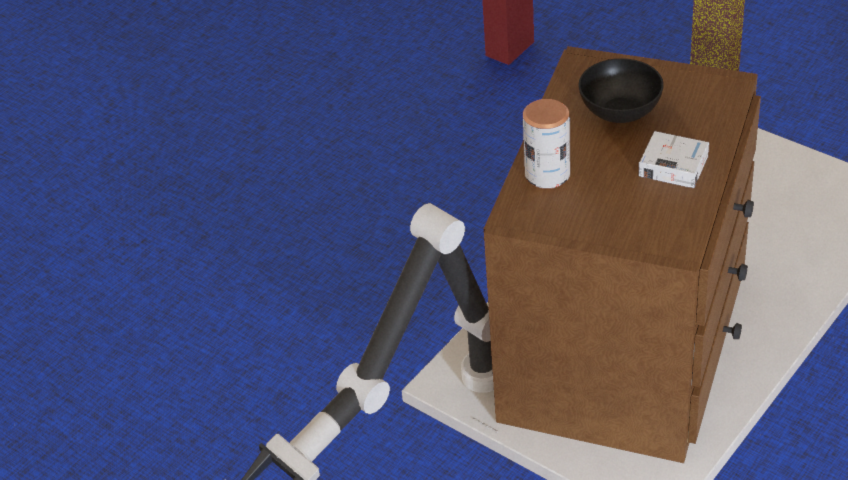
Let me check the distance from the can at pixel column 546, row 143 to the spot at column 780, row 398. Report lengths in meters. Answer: 1.44
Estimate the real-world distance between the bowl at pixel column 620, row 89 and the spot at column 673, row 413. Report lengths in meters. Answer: 0.51
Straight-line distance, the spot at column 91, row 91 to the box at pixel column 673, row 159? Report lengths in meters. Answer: 2.53
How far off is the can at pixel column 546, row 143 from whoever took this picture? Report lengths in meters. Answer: 2.25
